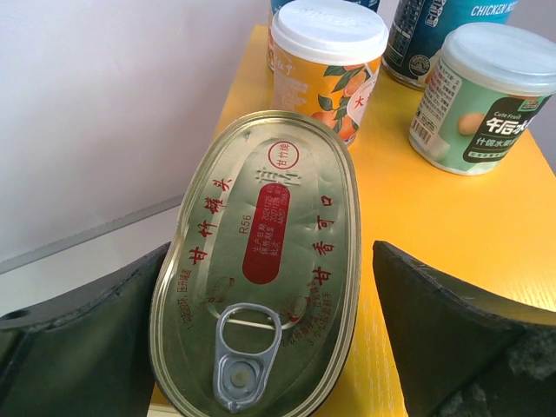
Input: Suppose a caption reads 'the small can at pixel (493, 80) appears on the right side of the short can at pixel (328, 41)'. Is the caption correct?
Output: yes
Input: If the short can at pixel (328, 41) were nudged slightly to the left in the image, would the gap between it and the small can at pixel (493, 80) in the photo shrink?
Output: no
